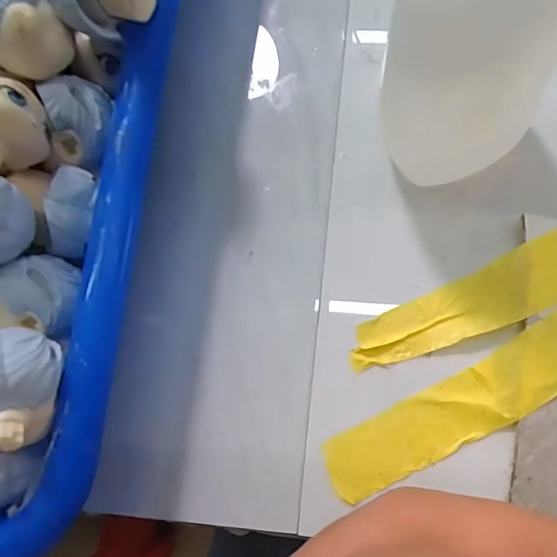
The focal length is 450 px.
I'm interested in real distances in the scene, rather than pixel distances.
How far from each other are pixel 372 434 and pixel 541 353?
0.176 ft

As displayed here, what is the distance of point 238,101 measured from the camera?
16.5 centimetres

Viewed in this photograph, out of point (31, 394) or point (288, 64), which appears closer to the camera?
point (31, 394)

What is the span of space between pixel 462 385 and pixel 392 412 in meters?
0.02

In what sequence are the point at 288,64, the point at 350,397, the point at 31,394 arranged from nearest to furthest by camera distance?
1. the point at 31,394
2. the point at 350,397
3. the point at 288,64

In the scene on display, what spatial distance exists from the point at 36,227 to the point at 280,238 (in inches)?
2.56

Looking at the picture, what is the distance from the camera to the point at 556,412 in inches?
4.36

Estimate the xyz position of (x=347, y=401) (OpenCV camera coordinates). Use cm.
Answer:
(2.1, 3.7, 12.9)

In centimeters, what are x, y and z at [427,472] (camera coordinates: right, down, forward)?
(4.3, 5.6, 11.7)

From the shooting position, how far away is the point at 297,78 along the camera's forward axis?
164 millimetres

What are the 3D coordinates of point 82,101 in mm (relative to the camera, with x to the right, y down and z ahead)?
(-49, -44, 138)

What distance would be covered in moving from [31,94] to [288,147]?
0.07 metres

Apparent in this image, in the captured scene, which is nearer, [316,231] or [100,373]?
[100,373]

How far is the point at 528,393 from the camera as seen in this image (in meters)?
0.11

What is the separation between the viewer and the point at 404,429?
12.2cm

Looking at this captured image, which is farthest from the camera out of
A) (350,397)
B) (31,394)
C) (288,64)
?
(288,64)

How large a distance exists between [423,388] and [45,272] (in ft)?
0.35

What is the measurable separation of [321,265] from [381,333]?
0.094 ft

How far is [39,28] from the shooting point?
0.13m

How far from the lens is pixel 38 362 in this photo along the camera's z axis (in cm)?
11.2

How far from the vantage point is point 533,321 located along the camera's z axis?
4.64 inches

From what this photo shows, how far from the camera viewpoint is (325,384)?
13.2 cm

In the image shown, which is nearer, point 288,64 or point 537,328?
point 537,328
